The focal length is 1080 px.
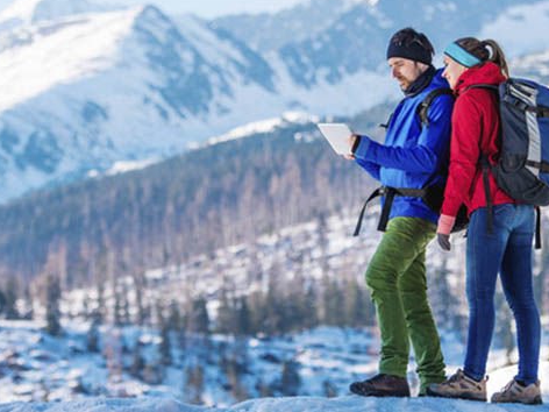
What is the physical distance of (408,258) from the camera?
11.1 metres

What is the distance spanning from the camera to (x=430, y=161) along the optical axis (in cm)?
1084

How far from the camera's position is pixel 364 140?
35.4ft

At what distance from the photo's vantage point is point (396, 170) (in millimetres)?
11166

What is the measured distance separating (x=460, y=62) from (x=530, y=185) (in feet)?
4.66

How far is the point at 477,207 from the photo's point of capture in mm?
10673

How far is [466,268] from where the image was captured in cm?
1092

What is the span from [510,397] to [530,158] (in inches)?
102

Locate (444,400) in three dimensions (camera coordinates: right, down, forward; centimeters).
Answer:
(172, 196, 1083)

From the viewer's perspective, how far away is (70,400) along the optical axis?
11.1 metres

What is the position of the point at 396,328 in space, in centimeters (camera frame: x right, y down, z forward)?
(127, 128, 1122)

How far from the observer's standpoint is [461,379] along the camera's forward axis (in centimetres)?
1109

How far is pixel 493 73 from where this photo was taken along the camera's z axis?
1066 cm

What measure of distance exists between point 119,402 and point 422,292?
11.1ft

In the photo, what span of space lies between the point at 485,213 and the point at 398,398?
6.77 ft

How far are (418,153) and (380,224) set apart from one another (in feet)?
3.02

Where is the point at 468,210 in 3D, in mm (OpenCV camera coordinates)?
(1982, 42, 10987)

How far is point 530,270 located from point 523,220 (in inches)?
20.1
